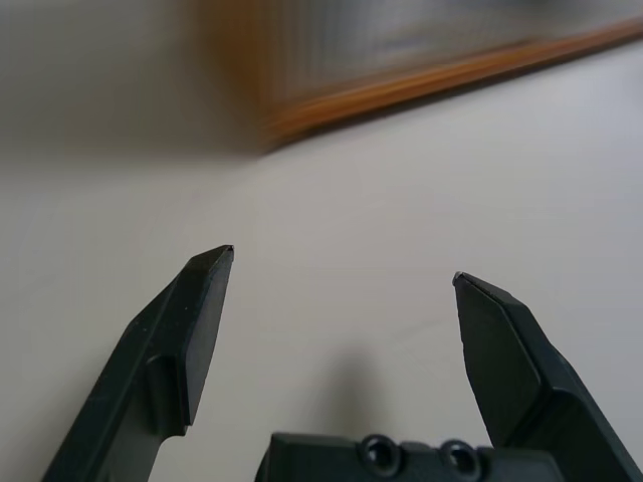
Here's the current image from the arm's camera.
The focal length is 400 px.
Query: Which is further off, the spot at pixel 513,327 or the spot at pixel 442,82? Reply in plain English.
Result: The more distant is the spot at pixel 442,82.
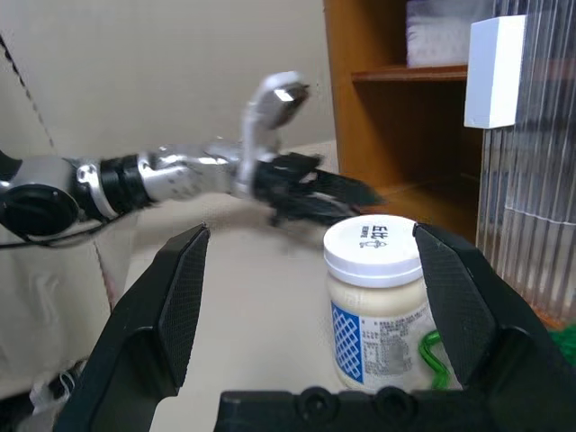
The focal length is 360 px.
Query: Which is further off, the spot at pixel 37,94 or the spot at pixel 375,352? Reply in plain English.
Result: The more distant is the spot at pixel 37,94.
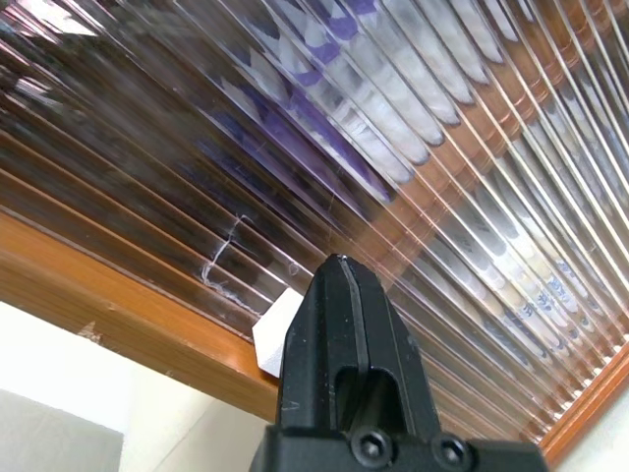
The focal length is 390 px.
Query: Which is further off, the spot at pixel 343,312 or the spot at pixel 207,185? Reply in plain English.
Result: The more distant is the spot at pixel 207,185.
